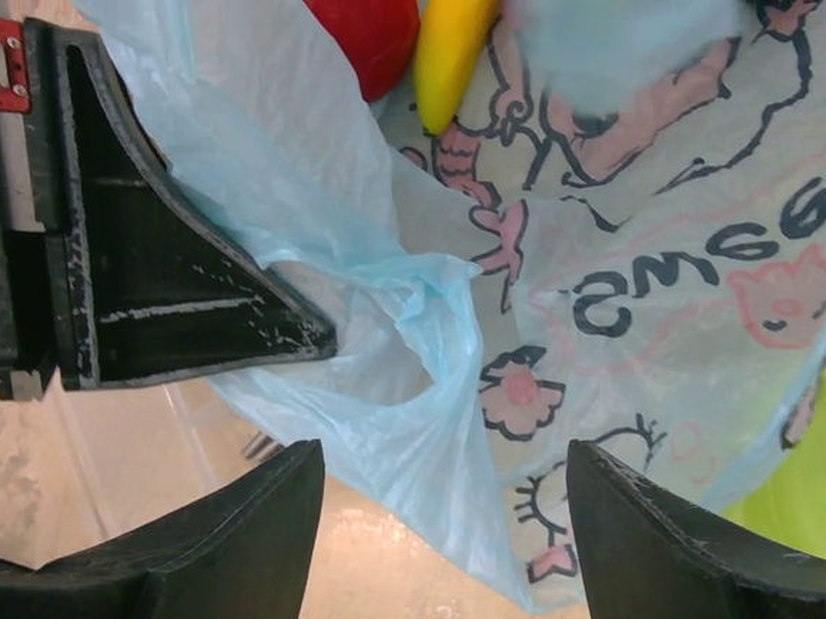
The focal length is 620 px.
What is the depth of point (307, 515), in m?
0.135
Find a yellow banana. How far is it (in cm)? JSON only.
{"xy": [454, 59], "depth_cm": 30.1}
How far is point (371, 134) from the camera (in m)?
0.202
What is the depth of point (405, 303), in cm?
22.3
